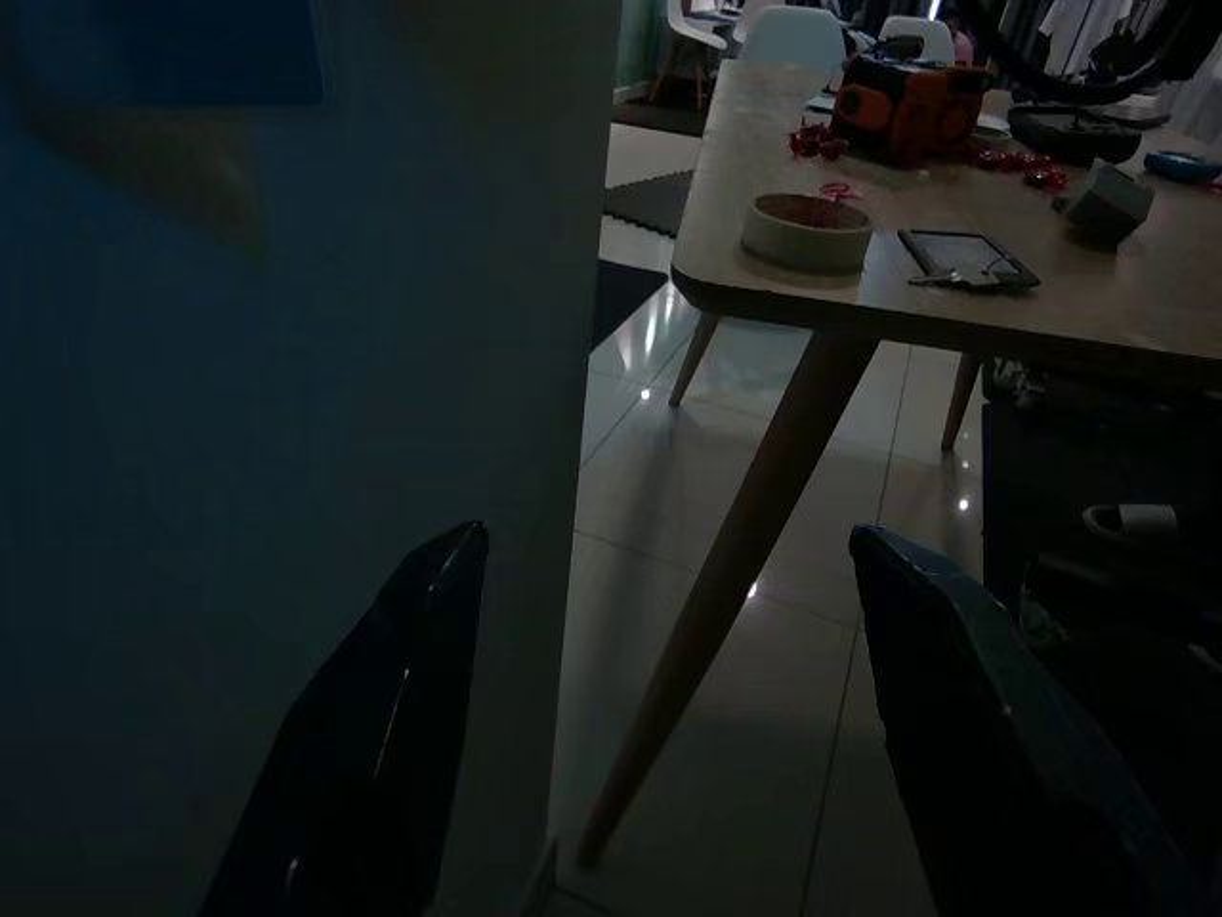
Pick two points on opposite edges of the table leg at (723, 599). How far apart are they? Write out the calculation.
Real span ~ 4.1 cm
Endpoints: (696, 586), (740, 608)
Apparent span = sqrt((740 - 696)**2 + (608 - 586)**2) = 49 px
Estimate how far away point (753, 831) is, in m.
0.881
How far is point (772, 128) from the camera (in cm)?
85.9
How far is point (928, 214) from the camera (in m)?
0.643
